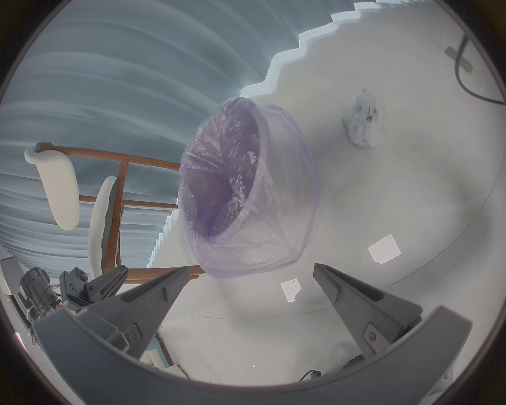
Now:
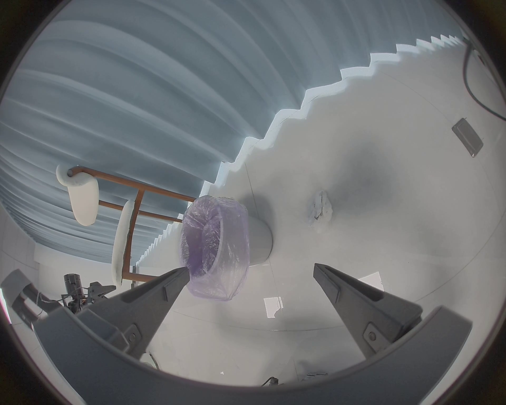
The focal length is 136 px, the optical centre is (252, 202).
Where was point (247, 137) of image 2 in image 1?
[244, 87]
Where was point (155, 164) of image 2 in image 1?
[139, 136]
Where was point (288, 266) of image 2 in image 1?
[344, 204]
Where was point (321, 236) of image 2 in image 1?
[374, 152]
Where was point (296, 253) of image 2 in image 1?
[350, 183]
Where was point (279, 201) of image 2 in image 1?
[305, 131]
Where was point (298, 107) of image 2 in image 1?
[296, 47]
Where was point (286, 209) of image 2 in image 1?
[317, 137]
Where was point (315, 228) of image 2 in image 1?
[367, 141]
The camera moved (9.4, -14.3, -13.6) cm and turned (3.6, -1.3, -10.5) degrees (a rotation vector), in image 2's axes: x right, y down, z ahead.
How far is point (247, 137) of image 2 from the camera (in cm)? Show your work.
Match in image 1: (244, 87)
Lens distortion: too large to triangulate
Estimated depth ≈ 65.3 cm
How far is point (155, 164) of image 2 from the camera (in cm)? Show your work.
Match in image 1: (139, 136)
Lens distortion: too large to triangulate
Estimated depth ≈ 63.3 cm
